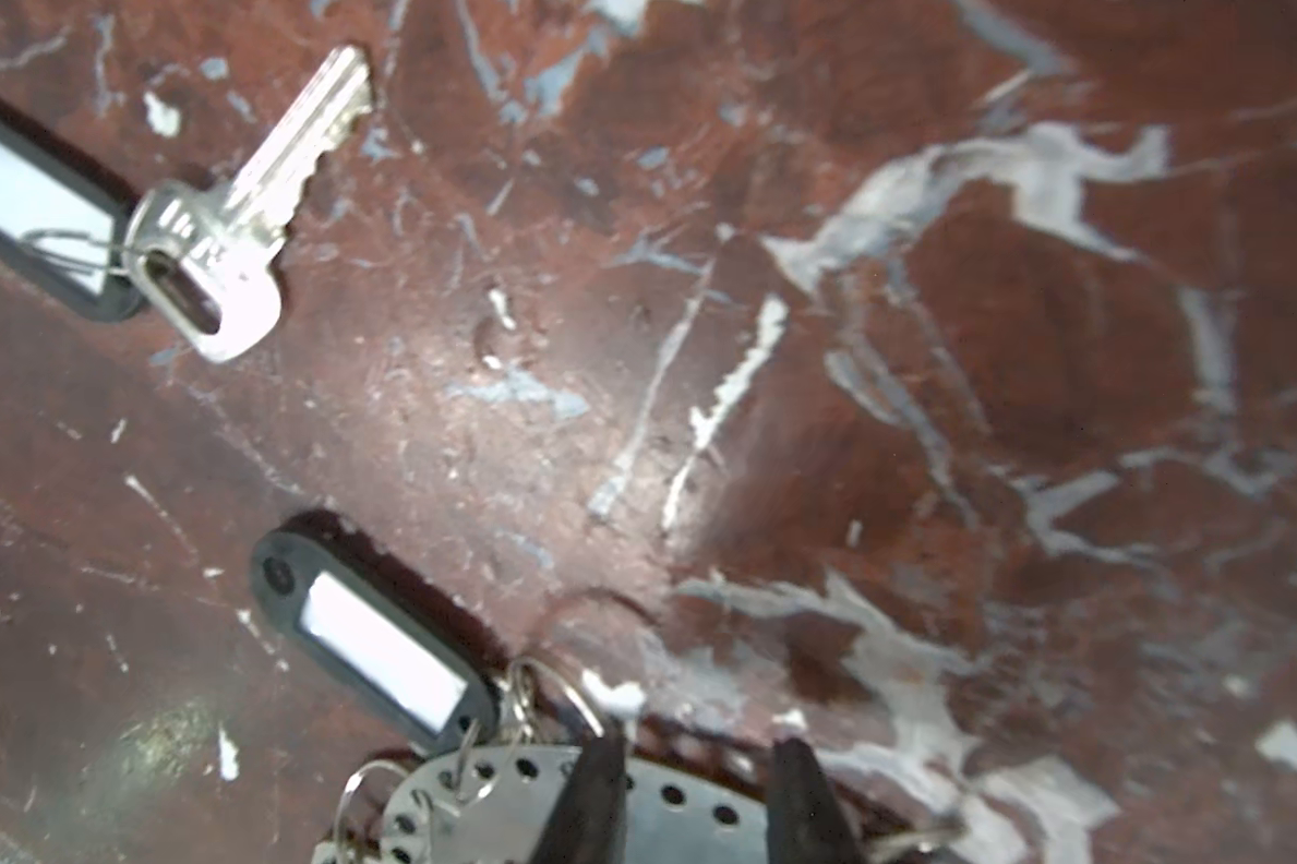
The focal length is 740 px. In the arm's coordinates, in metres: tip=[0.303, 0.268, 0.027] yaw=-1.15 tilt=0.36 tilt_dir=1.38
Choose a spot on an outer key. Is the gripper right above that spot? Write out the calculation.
Outer key: pixel (207, 238)
Spot straight below the gripper: (710, 683)
Offset right in the picture ≈ -0.077 m
Offset up in the picture ≈ 0.061 m
Picture right, in the arm's axes = (cos(yaw), sin(yaw)) = (cos(-1.15), sin(-1.15)) = (0.408, -0.913)
Picture up, in the arm's axes = (-sin(yaw), cos(yaw)) = (0.913, 0.408)
Move = offset right · picture right + offset up · picture up = -0.077 · (0.408, -0.913) + 0.061 · (0.913, 0.408) = (0.024, 0.095) m
Target = tip + move = (0.303, 0.268) + (0.024, 0.095) = (0.327, 0.363) m
Length of the move = √(0.024² + 0.095²) = 0.098 m
Lined up (within 0.02 m)? 0.098 ≥ 0.02, so no
